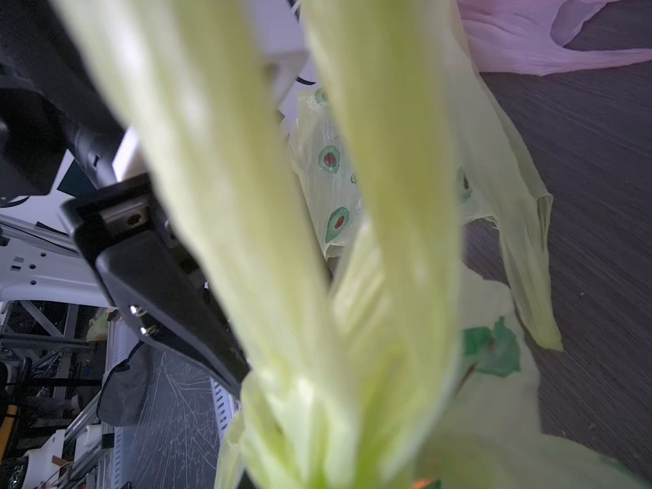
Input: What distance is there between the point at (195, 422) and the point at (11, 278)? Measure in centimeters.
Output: Around 36.0 centimeters.
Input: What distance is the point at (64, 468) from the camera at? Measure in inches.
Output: Around 25.7 inches.
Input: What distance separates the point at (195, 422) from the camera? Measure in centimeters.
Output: Around 48.7 centimeters.
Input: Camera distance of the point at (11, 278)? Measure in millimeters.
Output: Around 283 millimeters.
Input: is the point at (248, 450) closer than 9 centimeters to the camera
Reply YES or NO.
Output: YES.
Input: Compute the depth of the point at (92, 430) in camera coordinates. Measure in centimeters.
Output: Around 65.3 centimeters.
